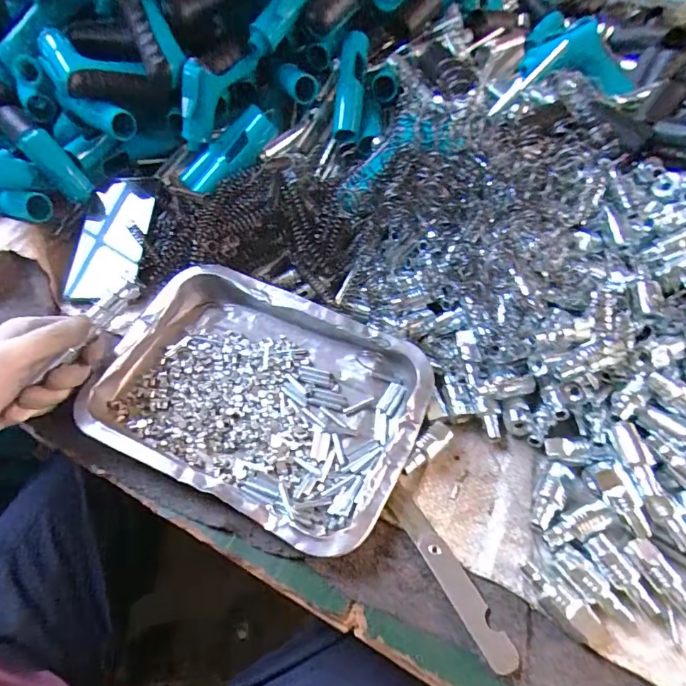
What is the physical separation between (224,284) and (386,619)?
1.007 feet

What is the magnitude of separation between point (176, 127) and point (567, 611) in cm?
57.9

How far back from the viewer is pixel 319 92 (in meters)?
0.508

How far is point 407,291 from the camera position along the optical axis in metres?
0.422

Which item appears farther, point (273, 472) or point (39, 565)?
point (39, 565)

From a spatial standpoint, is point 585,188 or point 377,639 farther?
point 585,188

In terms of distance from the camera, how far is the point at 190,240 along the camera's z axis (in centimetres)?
42.2

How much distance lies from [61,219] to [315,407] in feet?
1.253

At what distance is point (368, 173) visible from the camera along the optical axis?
0.428 m

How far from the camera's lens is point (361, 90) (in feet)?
1.691

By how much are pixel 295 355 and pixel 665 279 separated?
307mm

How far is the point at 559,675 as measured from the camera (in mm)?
278

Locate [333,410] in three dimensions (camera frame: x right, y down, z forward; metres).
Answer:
(-0.008, 0.058, 0.383)

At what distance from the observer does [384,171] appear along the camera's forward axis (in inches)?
16.42

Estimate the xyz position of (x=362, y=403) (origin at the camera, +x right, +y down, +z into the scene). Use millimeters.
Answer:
(17, 52, 384)

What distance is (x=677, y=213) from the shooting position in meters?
0.365

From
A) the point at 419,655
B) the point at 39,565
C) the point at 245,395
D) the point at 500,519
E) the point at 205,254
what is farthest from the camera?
the point at 39,565

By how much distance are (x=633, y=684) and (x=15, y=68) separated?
763 millimetres

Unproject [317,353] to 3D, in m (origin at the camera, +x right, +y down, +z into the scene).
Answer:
(-0.023, 0.009, 0.410)

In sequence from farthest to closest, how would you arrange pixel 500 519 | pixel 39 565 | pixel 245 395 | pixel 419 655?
pixel 39 565, pixel 245 395, pixel 500 519, pixel 419 655

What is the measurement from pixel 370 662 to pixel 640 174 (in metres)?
0.475

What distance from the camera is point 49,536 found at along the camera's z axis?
514 millimetres
